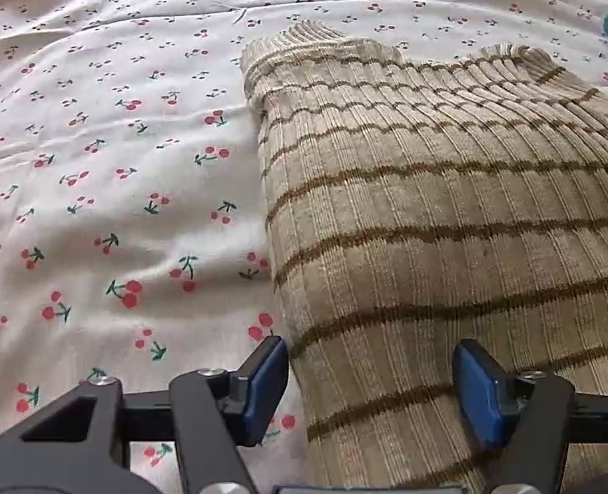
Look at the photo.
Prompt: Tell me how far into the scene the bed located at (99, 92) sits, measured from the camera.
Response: 31.9 cm

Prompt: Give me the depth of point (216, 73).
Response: 33.9 cm

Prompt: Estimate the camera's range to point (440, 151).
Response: 18.1 cm

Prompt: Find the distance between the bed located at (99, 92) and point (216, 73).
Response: 8.6 cm

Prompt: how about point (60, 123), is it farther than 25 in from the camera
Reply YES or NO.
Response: NO

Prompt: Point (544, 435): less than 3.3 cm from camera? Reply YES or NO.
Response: NO

